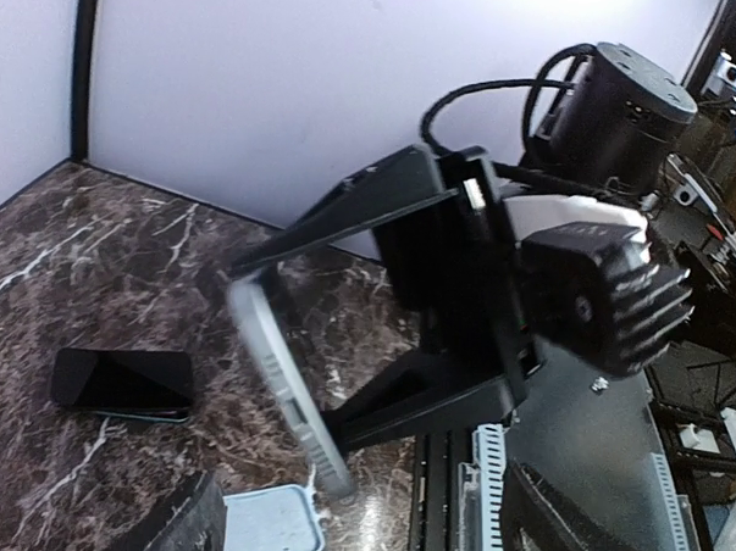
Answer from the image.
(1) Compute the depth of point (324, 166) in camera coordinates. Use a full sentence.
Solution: Relative to the camera, point (324, 166) sits at a depth of 693 millimeters.
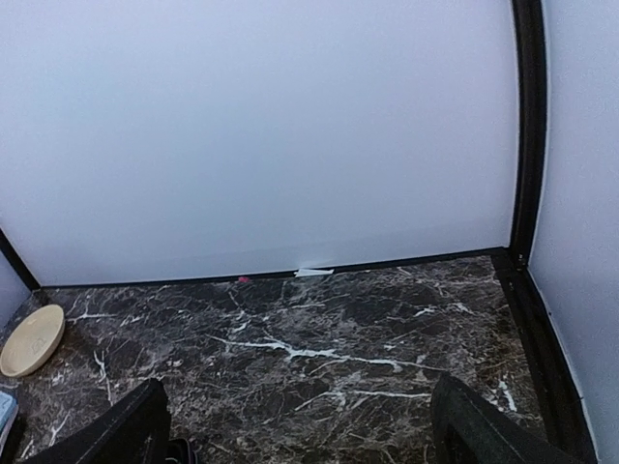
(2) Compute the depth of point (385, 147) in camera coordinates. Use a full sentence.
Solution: Relative to the camera, point (385, 147) sits at a depth of 416 millimeters.
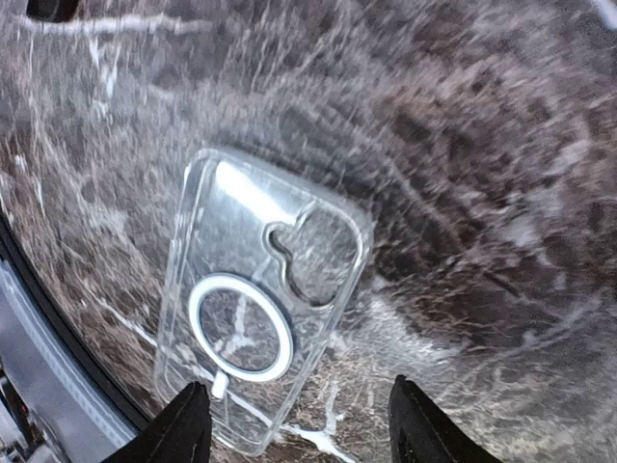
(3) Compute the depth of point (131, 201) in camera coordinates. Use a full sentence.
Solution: Relative to the camera, point (131, 201) sits at a depth of 153 millimeters.
